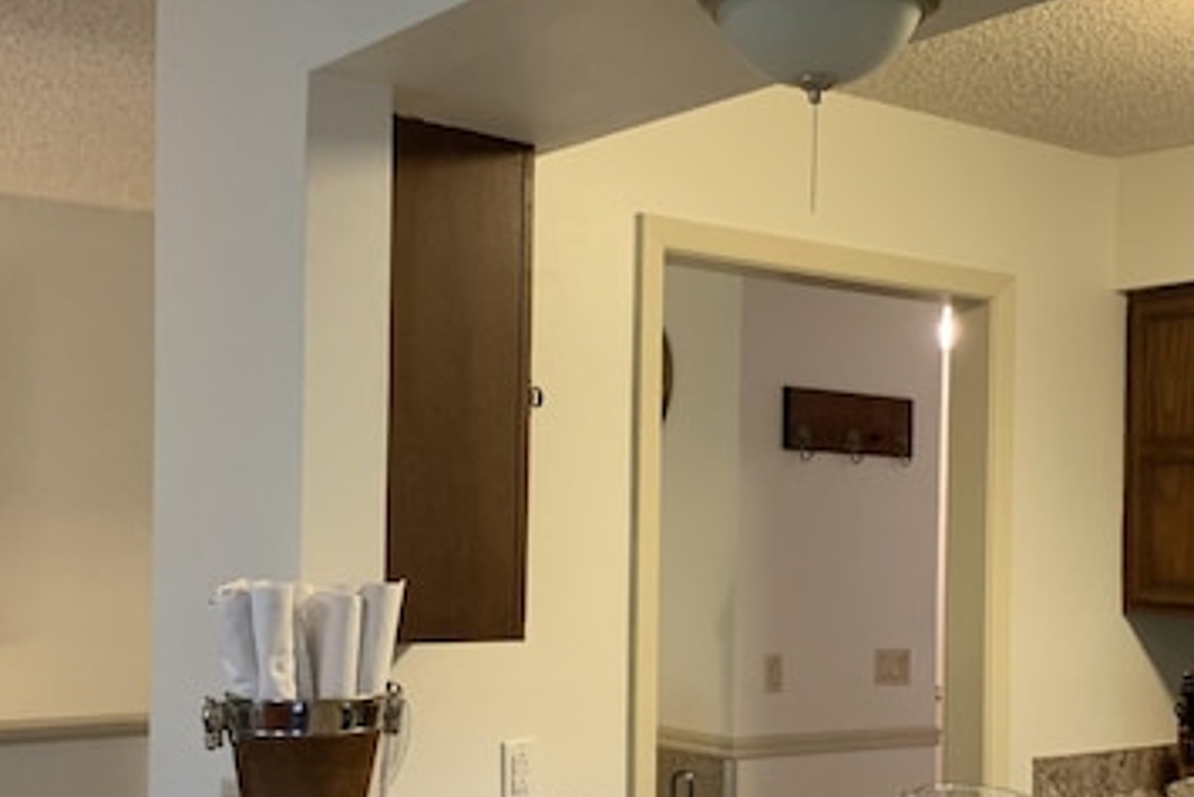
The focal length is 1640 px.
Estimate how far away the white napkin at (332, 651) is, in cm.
189.2
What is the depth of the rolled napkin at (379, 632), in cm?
193.4
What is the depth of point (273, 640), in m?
1.857
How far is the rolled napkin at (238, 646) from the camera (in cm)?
187.4
